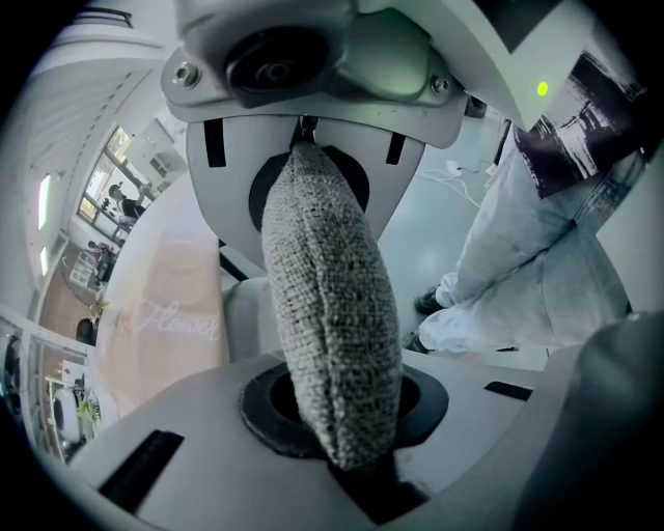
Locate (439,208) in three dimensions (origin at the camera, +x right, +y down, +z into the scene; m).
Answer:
(0.740, -0.401, 0.983)

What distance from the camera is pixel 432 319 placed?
563 mm

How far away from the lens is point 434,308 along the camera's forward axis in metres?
0.724

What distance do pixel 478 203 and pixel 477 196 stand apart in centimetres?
9.1

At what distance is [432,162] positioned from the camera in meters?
1.206

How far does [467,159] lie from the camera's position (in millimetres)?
1159

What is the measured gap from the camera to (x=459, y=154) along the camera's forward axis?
121.2cm

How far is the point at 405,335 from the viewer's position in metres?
0.708

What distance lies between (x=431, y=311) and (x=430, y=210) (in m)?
0.710

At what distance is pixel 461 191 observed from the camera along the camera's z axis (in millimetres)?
1008

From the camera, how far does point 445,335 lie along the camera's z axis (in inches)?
18.71

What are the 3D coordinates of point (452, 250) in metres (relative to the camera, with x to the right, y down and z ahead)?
(0.719, -0.087, 0.844)

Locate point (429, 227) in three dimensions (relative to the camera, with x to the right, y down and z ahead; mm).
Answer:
(611, -244, 942)

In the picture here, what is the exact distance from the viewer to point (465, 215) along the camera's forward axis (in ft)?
3.011

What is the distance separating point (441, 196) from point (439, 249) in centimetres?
48.8

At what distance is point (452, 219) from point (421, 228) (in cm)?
26.1
